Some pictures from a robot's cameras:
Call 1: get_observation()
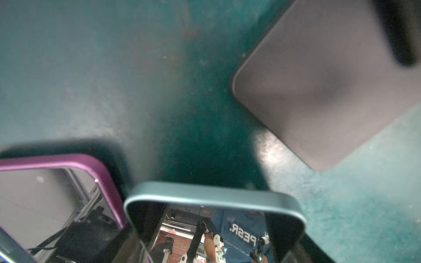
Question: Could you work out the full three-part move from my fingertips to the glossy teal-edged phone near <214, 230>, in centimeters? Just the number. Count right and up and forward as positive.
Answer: 0.5, -0.7, -0.7

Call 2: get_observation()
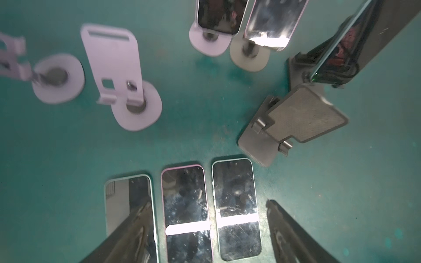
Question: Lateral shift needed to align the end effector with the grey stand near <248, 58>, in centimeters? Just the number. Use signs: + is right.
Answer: 8.8

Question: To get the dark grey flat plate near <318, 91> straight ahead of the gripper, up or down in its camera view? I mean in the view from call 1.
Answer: up

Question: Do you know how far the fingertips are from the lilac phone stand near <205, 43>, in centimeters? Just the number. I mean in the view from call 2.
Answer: 29.0

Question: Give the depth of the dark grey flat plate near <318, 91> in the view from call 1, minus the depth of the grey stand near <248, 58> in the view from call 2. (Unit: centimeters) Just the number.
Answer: -23.8

